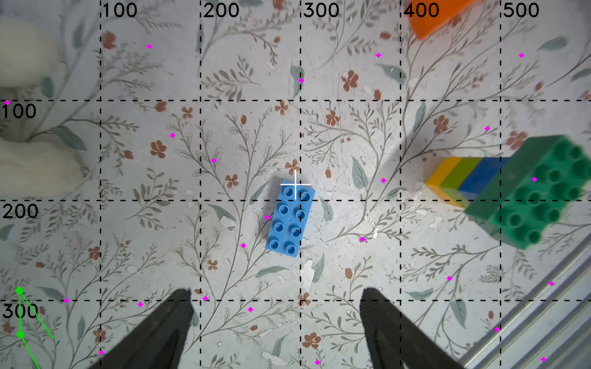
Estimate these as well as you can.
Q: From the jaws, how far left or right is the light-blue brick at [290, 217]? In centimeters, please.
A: Just about 0.8 cm to the right.
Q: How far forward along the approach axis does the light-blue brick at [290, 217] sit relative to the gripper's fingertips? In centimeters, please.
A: Close to 9.7 cm.
